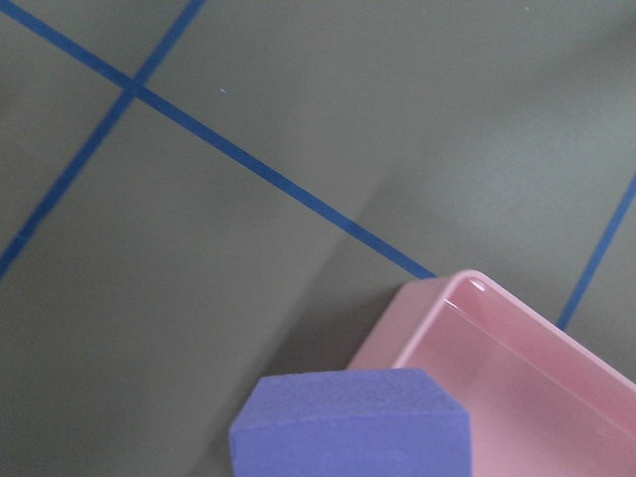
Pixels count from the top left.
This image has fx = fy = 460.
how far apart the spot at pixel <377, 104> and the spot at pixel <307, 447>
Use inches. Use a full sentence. From the spot at pixel <377, 104> to the spot at pixel <307, 447> it is 12.7 inches.
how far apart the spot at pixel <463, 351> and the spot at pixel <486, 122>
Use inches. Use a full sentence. From the spot at pixel <463, 351> to the spot at pixel <486, 122> it is 7.6 inches.
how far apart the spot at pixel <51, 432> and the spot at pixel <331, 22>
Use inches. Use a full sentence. From the spot at pixel <51, 432> to the spot at pixel <331, 22> it is 15.0 inches.
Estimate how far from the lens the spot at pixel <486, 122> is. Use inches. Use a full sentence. The distance between the lens and the spot at pixel <486, 122> is 15.4 inches.
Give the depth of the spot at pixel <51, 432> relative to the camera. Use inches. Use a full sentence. From the look of it, the spot at pixel <51, 432> is 13.3 inches from the camera.
